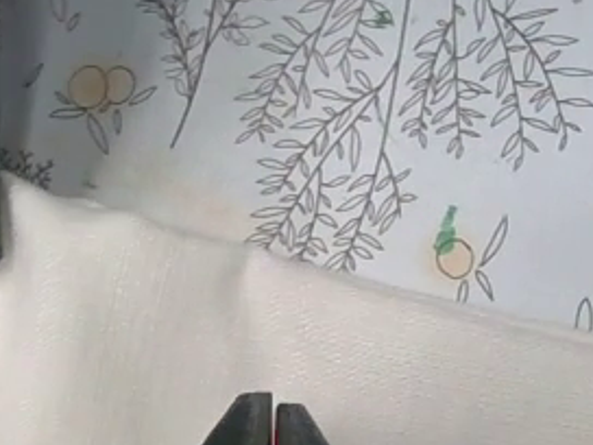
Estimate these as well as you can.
Prompt: From this vantage point, how far off is pixel 347,234?
[A] 36.1 cm
[B] 10.2 cm
[C] 19.2 cm
[D] 67.8 cm
Response: [C] 19.2 cm

Prompt: What's the camera depth reading for pixel 90,369?
[A] 36.4 cm
[B] 19.3 cm
Response: [B] 19.3 cm

Prompt: How far into the scene is pixel 199,49, counting from the camera?
[A] 8.5 cm
[B] 13.1 cm
[C] 20.2 cm
[D] 31.1 cm
Response: [C] 20.2 cm

